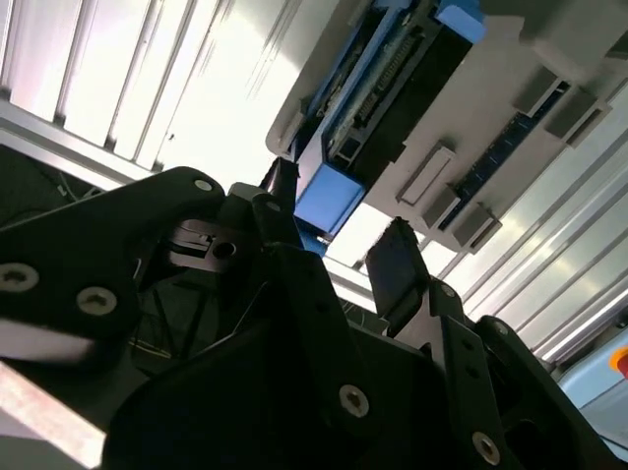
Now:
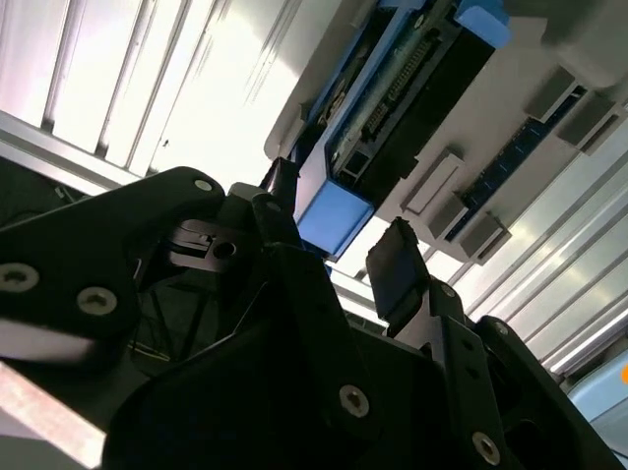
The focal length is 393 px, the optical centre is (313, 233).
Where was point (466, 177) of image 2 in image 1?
[458, 169]
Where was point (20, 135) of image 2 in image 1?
[32, 129]
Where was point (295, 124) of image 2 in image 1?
[295, 118]
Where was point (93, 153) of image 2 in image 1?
[102, 147]
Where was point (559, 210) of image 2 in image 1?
[548, 202]
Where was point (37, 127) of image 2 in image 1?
[49, 121]
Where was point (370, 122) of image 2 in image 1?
[362, 110]
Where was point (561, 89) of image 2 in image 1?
[546, 85]
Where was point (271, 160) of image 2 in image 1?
[271, 156]
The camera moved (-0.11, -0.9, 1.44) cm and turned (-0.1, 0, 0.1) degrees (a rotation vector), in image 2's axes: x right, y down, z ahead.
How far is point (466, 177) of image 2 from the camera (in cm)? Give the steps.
Match in image 1: (458, 169)
Lens distortion: small
Corrected for the turn = (458, 169) rotated by (0.1, 0, -0.1) degrees = (458, 168)
Shift in y = 168 − 177 = -9 px, too small to triangulate
Depth ≈ 30.5 cm
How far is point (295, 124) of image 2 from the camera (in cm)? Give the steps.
Match in image 1: (295, 118)
Lens distortion: small
Corrected for the turn = (295, 118) rotated by (0.1, 0, -0.1) degrees = (295, 117)
Shift in y = 117 − 124 = -7 px, too small to triangulate
Depth ≈ 27.4 cm
